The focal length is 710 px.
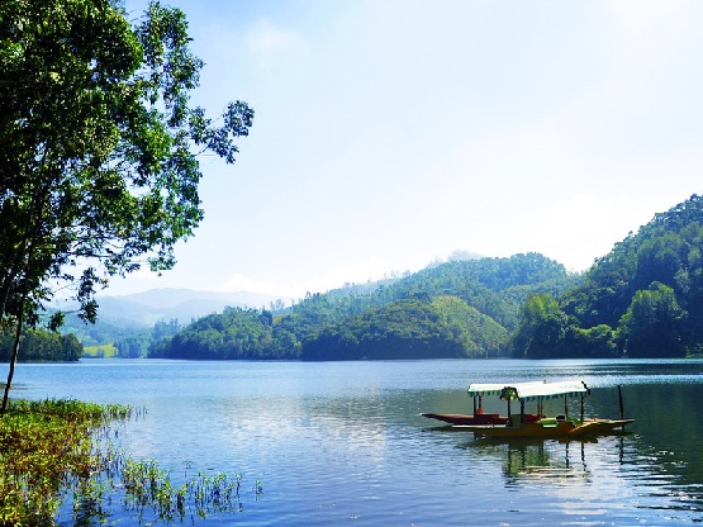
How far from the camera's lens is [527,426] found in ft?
149

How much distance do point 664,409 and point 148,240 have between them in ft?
147

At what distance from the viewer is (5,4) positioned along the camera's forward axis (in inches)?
870

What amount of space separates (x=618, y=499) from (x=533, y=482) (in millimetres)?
4766

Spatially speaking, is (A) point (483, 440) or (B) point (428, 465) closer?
(B) point (428, 465)

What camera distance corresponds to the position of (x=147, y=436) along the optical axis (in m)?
48.4

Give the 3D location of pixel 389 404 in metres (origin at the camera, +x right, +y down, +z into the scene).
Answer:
(4.02, 14.94, 74.90)

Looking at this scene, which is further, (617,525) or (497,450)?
(497,450)

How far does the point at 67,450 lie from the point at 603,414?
41898 millimetres

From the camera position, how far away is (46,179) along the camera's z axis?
38055 mm

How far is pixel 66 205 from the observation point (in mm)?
40429

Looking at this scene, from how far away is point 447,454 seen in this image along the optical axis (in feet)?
131

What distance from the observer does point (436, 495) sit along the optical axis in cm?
2847

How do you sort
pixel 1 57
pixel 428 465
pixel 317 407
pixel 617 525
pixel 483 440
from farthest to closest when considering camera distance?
pixel 317 407 > pixel 483 440 > pixel 428 465 > pixel 1 57 > pixel 617 525

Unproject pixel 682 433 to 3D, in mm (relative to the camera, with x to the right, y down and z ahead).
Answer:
(21170, 10910, 45186)

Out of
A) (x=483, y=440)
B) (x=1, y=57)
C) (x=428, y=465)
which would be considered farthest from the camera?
(x=483, y=440)

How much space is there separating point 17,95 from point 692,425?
46305 mm

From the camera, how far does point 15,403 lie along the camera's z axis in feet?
196

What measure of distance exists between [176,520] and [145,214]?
20.8 meters

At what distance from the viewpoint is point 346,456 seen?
3932cm

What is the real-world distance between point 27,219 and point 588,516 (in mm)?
30133

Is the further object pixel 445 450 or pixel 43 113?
pixel 445 450

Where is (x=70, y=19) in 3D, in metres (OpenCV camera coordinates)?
(-11.35, -9.84, 28.71)
